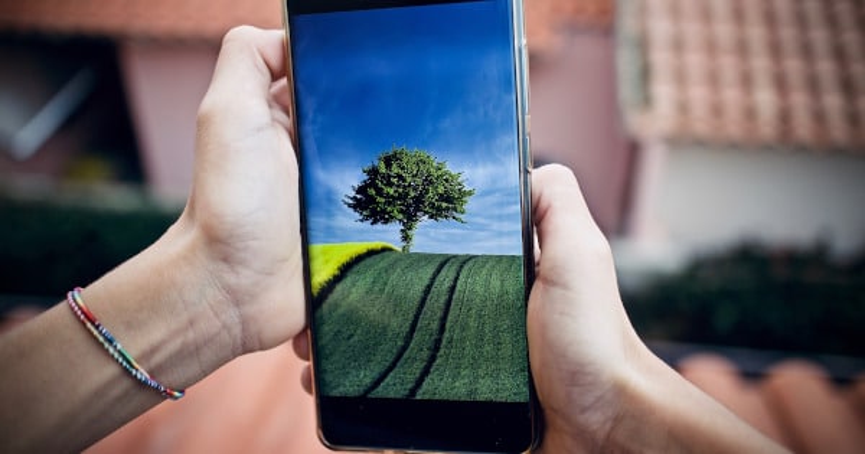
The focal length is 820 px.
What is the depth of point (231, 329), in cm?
30.2
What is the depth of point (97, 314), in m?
0.28
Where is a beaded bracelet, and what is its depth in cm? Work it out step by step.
Location: (117, 346)
Endpoints: (67, 294), (172, 399)
Size in pixels = sqrt((172 - 67)^2 + (399 - 294)^2) = 148 px
Real size ≈ 5.1 cm
Distance from the camera = focal length * real size / size in pixels = 820 * 5.1 / 148 = 28.3 cm
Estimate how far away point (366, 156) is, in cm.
27.7
